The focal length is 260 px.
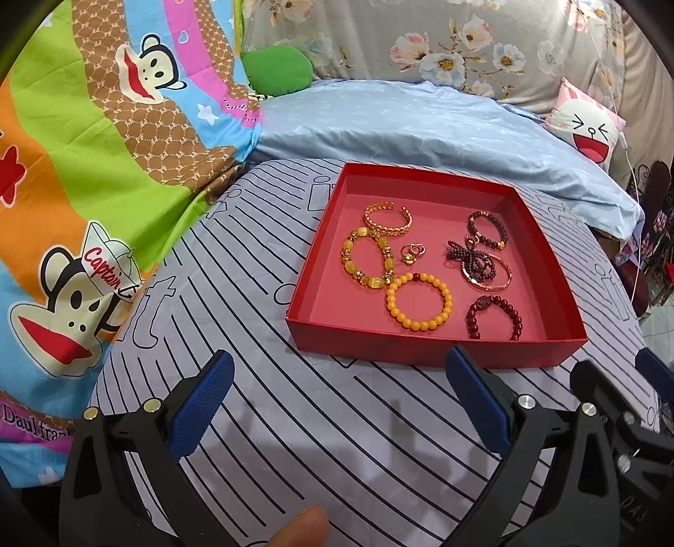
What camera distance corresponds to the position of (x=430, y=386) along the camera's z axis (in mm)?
176

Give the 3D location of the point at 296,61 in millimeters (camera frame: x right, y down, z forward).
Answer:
(-180, -933, 849)

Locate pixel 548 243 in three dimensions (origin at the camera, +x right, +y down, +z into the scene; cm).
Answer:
(22.1, -3.1, 20.4)

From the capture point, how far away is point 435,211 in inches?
12.63

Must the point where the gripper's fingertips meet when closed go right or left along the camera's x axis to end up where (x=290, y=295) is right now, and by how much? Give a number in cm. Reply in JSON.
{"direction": "left", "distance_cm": 4.4}

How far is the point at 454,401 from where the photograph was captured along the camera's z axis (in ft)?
0.543

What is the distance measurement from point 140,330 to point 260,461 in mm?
183

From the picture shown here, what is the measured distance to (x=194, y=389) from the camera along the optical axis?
3.04 inches

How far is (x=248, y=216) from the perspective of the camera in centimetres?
33.5

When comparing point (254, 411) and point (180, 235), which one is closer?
point (254, 411)

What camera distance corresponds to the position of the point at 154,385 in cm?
17.4

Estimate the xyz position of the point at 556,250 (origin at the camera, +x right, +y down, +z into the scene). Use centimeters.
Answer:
(30.7, -3.3, 26.6)

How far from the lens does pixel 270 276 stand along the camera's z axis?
258mm

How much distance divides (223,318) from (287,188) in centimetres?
23.9

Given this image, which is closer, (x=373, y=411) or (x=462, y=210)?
(x=373, y=411)

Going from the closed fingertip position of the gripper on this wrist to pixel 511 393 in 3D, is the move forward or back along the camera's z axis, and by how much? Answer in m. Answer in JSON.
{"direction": "back", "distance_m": 0.063}

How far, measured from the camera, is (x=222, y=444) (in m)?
0.148

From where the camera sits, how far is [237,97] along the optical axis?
56.6 centimetres

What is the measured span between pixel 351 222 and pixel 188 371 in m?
0.240

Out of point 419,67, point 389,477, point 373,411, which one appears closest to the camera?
point 389,477

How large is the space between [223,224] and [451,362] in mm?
320

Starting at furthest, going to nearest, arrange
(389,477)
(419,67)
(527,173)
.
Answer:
(419,67)
(527,173)
(389,477)

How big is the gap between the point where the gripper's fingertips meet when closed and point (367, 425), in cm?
8.2

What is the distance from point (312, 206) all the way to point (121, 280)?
0.961 feet

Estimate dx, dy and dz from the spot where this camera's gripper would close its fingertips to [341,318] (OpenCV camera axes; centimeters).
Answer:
(0.3, 0.4, 8.8)

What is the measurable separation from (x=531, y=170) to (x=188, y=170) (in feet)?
2.291

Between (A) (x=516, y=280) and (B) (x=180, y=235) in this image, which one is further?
(B) (x=180, y=235)
